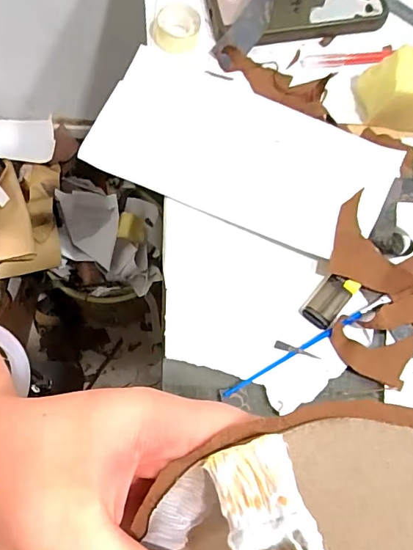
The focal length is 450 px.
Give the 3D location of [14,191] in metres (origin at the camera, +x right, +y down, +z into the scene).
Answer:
(-0.316, -0.132, 0.732)

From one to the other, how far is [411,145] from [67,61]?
54.1cm

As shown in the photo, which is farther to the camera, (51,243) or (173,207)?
(51,243)

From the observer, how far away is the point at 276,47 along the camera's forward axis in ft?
1.539

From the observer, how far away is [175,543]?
0.150 meters

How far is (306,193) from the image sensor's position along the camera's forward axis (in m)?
0.393

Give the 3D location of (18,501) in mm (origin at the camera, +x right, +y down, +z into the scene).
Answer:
(-61, 74, 129)

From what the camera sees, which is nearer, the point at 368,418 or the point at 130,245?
the point at 368,418

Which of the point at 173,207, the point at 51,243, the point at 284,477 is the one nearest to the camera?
the point at 284,477

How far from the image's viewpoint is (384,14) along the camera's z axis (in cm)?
49.1

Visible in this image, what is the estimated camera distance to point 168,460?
5.87 inches

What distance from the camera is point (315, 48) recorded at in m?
0.478

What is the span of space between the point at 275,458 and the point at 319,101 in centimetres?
36.6

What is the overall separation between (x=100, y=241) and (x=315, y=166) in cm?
51.6

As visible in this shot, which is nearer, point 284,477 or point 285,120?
point 284,477

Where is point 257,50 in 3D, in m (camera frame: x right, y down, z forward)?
(0.042, -0.201, 0.468)

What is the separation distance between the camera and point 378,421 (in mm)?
139

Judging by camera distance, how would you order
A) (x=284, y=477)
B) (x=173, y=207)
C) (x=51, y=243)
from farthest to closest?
(x=51, y=243), (x=173, y=207), (x=284, y=477)

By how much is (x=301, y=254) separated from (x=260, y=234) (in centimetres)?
3.7

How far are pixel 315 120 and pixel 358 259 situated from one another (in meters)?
0.131

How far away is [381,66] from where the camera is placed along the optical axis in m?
0.427

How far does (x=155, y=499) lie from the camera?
6.00 inches
